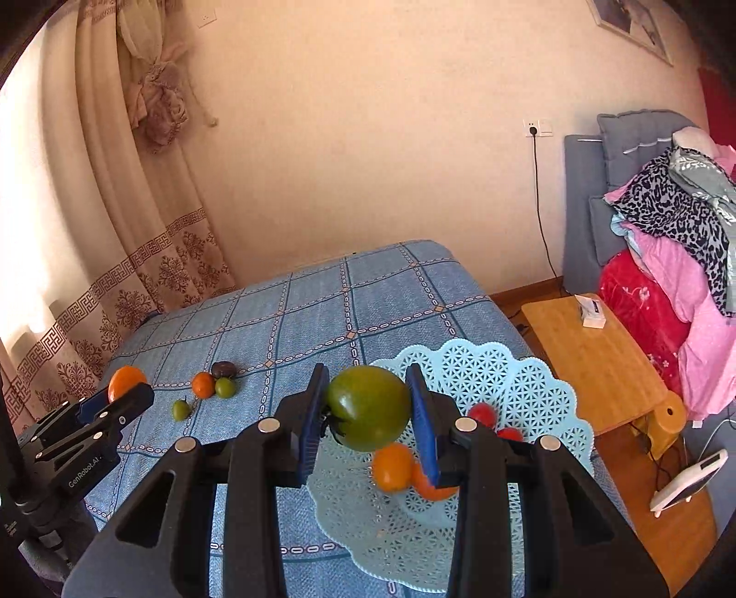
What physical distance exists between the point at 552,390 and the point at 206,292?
126.2cm

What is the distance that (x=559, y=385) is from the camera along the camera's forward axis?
18.8 cm

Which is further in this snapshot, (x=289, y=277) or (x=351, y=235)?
(x=351, y=235)

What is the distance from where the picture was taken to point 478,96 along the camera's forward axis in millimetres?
886

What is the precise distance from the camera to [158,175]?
83.3 centimetres

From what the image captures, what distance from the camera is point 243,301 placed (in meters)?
0.573

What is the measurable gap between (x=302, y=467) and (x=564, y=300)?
3.868ft

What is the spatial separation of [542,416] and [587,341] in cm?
81.1

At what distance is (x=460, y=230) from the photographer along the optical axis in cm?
121.5

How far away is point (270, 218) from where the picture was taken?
3.747 ft

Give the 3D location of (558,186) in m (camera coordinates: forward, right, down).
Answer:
(1.084, 0.969, -0.577)

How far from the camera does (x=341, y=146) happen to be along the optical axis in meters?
1.004

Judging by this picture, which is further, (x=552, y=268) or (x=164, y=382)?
(x=552, y=268)

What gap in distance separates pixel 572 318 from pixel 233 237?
1447 millimetres

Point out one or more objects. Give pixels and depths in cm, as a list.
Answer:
- green tomato [368,407]: 9.4 cm

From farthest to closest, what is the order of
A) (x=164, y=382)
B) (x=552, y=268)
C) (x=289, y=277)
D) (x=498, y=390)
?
(x=552, y=268) → (x=289, y=277) → (x=164, y=382) → (x=498, y=390)

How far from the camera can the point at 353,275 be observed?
1.731 ft

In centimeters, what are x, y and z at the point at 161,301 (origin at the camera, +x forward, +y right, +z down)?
(75.8, -67.0, 0.1)
